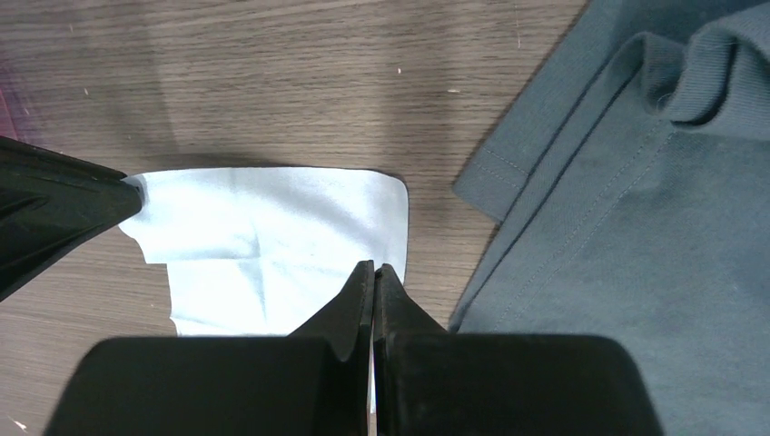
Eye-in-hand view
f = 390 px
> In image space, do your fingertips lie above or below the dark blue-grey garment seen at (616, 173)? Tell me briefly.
In the image, the fingertips are below the dark blue-grey garment seen at (616, 173).
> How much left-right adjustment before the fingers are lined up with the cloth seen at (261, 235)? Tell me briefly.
Just about 6 centimetres to the left.
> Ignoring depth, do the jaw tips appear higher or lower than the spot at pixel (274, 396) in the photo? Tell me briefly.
In the photo, the jaw tips appear higher than the spot at pixel (274, 396).
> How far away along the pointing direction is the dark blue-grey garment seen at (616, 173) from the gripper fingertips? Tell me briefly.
Close to 2 centimetres.
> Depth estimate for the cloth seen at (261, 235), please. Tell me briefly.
19 centimetres, roughly.
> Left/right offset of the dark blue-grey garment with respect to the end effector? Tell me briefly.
9 centimetres to the right, approximately.
